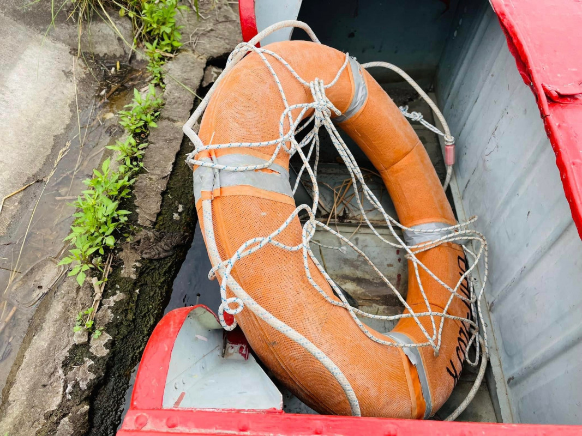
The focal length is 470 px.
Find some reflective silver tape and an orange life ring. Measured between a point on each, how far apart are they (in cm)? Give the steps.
Reflective silver tape: at (240, 177), depth ~ 77.2 cm
Orange life ring: at (284, 270), depth ~ 76.8 cm
Difference across the image ~ 16.9 cm
Depth difference = 77.2 - 76.8 = 0.4 cm
Straight-line distance = sqrt(difference across the image**2 + depth difference**2) = sqrt(16.9**2 + 0.4**2) = 16.9 cm
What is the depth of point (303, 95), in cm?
94.2
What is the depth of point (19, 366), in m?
0.924
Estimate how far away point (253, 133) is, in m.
0.814
